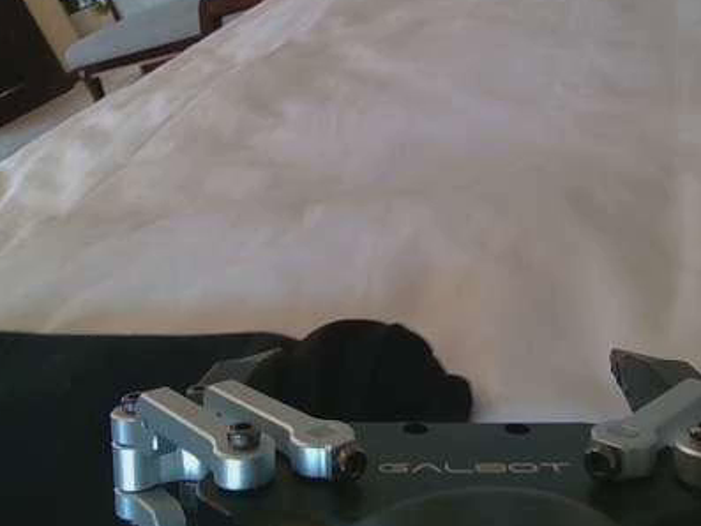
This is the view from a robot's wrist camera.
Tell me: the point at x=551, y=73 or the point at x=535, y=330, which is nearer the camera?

the point at x=535, y=330

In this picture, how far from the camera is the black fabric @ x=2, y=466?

10.2 in, roughly.

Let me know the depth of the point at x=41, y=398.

About 11.3 in.

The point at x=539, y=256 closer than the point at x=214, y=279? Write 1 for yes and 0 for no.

1

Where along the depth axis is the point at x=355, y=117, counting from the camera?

I'd estimate 18.4 in.

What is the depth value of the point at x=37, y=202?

I'd estimate 21.8 in.

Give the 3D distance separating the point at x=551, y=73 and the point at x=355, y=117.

About 5.3 in.

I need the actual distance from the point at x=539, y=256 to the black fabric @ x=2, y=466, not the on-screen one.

I get 8.2 in.

